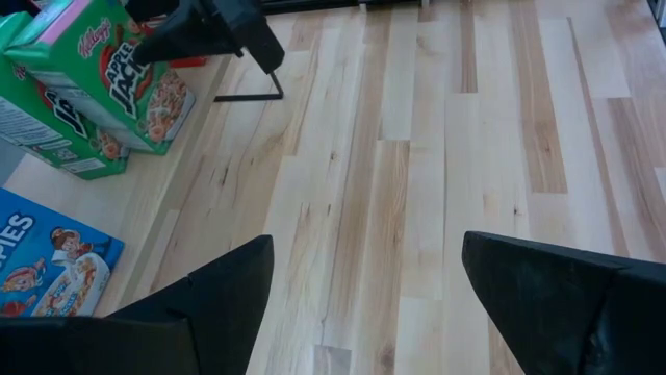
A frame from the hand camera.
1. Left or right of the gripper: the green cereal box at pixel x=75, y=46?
left
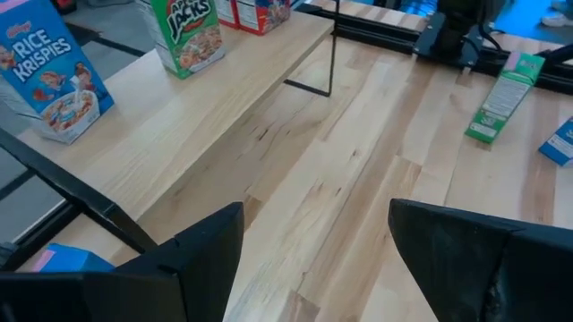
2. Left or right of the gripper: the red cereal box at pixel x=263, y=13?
left
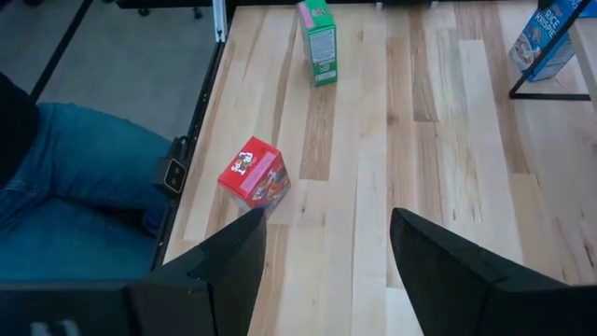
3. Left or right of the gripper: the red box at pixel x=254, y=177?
left
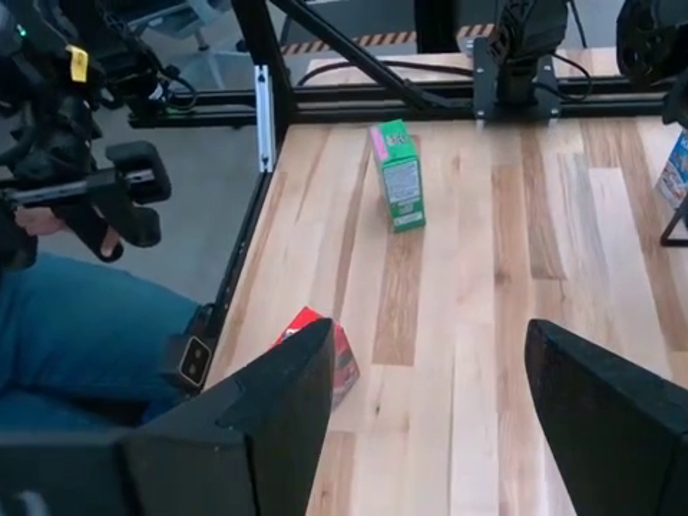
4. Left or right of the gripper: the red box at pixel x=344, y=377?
left
